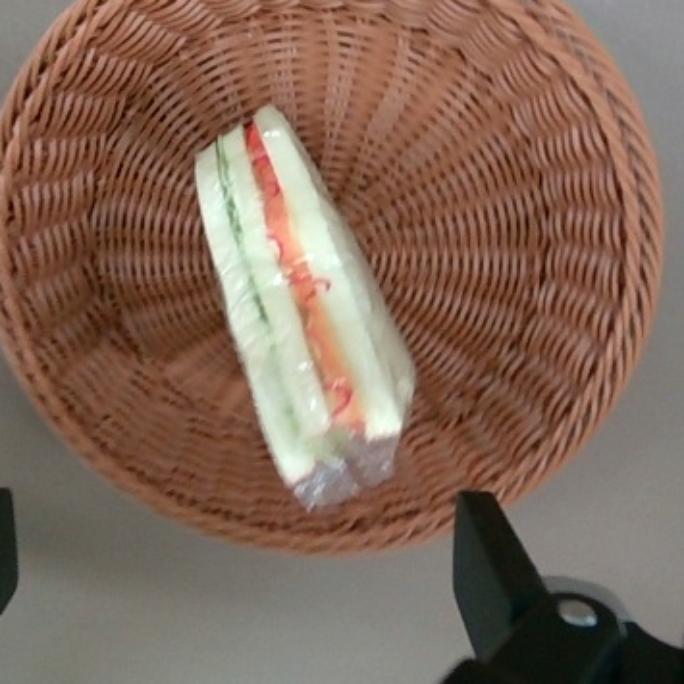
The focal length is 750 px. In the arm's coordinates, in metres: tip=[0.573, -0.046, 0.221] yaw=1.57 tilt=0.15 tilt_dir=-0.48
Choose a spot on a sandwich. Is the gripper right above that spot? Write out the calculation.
Sandwich: at (295, 299)
Spot straight below the gripper: (284, 303)
Offset right in the picture ≈ 0.004 m
Offset up in the picture ≈ 0.002 m
Picture right, in the arm's axes = (cos(yaw), sin(yaw)) = (cos(1.57), sin(1.57)) = (0.001, 1.000)
Picture up, in the arm's axes = (-sin(yaw), cos(yaw)) = (-1.000, 0.001)
Move = offset right × picture right + offset up × picture up = 0.004 × (0.001, 1.000) + 0.002 × (-1.000, 0.001) = (-0.002, 0.004) m
Goal = tip + move = (0.573, -0.046) + (-0.002, 0.004) = (0.571, -0.042) m
Length of the move = √((-0.002)² + 0.004²) = 0.004 m
Lined up (within 0.02 m)? 0.004 < 0.02, so yes
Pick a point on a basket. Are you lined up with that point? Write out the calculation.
Basket: at (62, 158)
Spot straight below the gripper: (284, 303)
Offset right in the picture ≈ -0.103 m
Offset up in the picture ≈ 0.046 m
Picture right, in the arm's axes = (cos(yaw), sin(yaw)) = (cos(1.57), sin(1.57)) = (0.001, 1.000)
Picture up, in the arm's axes = (-sin(yaw), cos(yaw)) = (-1.000, 0.001)
Move = offset right × picture right + offset up × picture up = -0.103 × (0.001, 1.000) + 0.046 × (-1.000, 0.001) = (-0.046, -0.103) m
Goal = tip + move = (0.573, -0.046) + (-0.046, -0.103) = (0.527, -0.149) m
Length of the move = √((-0.046)² + (-0.103)²) = 0.113 m
Lined up (within 0.02 m)? 0.113 ≥ 0.02, so no
